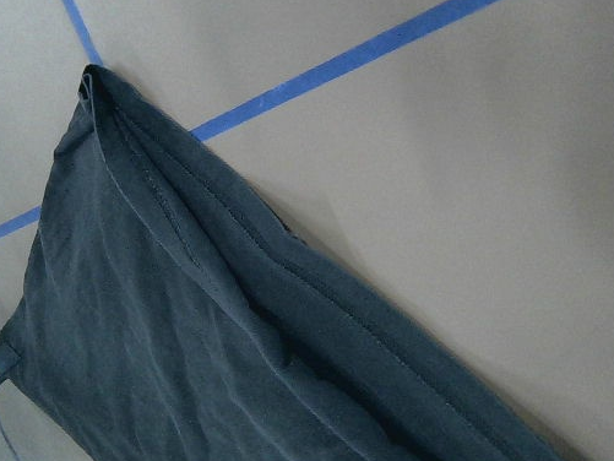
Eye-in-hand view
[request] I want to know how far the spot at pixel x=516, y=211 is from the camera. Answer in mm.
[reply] 274mm.
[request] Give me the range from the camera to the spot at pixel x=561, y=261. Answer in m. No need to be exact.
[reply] 0.27m.
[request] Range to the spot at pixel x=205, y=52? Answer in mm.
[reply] 323mm.
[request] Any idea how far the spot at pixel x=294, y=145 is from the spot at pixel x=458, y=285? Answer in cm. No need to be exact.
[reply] 12cm.
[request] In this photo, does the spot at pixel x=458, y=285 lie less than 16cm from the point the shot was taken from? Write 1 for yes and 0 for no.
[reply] 0
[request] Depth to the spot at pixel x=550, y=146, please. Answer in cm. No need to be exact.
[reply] 26cm.
